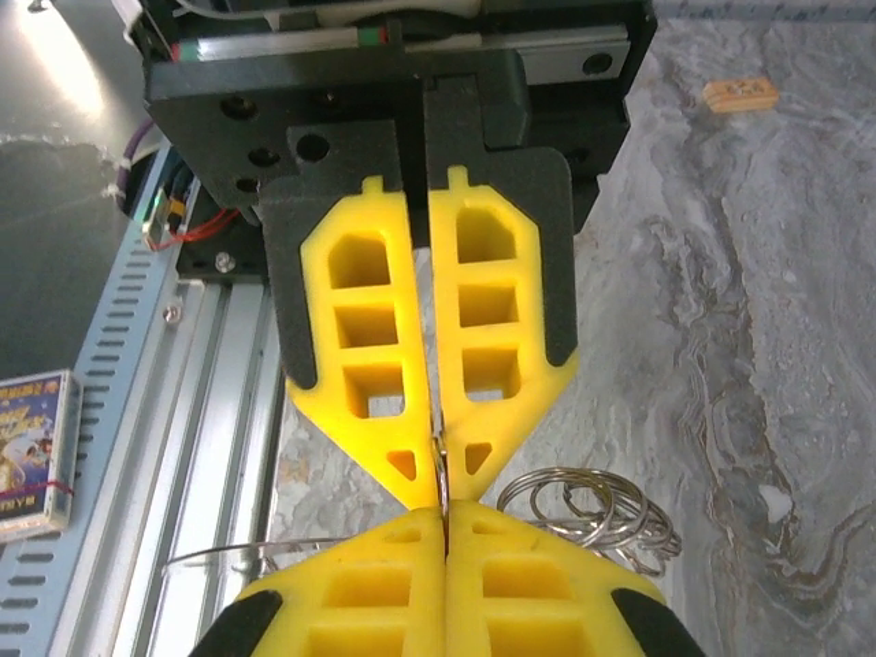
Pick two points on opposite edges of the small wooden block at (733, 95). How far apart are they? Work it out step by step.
Actual size ≈ 6.6 cm
Edges: (704, 98), (777, 92)
Size in pixels = √((777 - 704)² + (98 - 92)²) = 73 px
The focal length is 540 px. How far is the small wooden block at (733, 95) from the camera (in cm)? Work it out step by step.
Distance = focal length × actual size / size in pixels = 540 × 6.6 / 73 = 48.8 cm
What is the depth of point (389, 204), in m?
0.10
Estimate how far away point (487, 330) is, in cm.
9.7
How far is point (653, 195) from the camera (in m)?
0.44
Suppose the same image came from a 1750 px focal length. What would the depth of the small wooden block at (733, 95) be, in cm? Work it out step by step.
Distance = focal length × actual size / size in pixels = 1750 × 6.6 / 73 = 158.2 cm
